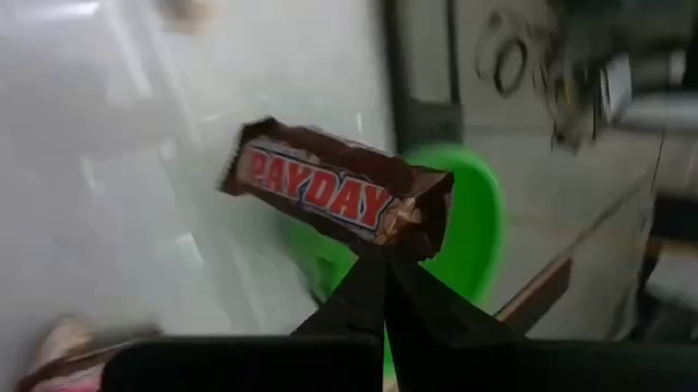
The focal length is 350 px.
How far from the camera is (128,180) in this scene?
242 millimetres

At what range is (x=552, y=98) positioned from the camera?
219.1 cm

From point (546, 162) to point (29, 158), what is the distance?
2.63 m

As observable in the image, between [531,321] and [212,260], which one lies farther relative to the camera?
[531,321]

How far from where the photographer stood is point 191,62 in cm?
24.7

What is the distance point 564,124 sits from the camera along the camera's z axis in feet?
7.80

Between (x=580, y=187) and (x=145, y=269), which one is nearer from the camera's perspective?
(x=145, y=269)

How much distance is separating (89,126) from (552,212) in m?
2.91

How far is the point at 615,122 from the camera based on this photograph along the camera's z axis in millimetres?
2583

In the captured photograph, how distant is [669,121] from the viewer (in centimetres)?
273.0

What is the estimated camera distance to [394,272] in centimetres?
8.4

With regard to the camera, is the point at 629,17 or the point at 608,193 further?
the point at 608,193

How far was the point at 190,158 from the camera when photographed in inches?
10.32

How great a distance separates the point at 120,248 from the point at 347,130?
0.21 m

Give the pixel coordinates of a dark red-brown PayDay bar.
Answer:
(326, 191)

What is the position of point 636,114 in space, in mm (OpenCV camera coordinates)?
(2164, -627, 2655)

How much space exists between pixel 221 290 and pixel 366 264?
0.819 ft

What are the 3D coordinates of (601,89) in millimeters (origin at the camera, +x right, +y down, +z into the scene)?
(1612, -693, 2253)
